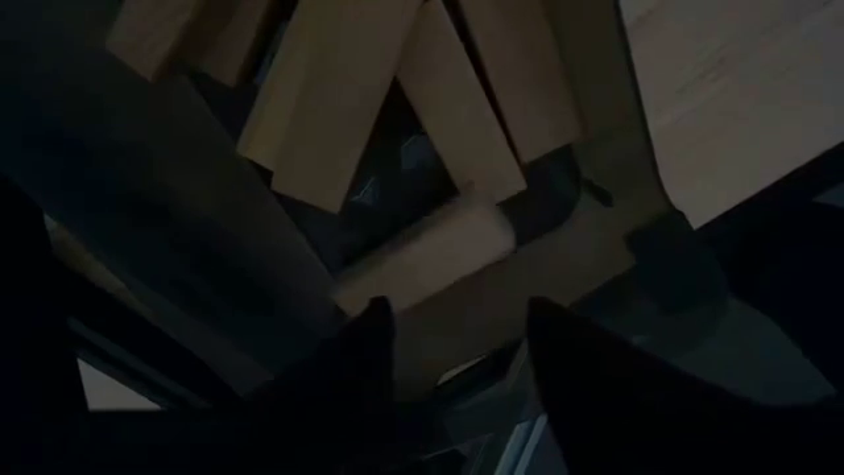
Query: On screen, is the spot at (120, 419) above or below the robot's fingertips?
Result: below
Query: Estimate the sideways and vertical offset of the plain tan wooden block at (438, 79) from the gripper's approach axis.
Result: left by 0.6cm and up by 5.7cm
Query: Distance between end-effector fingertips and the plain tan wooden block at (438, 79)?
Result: approximately 8.3cm
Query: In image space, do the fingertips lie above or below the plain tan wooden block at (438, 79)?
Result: below
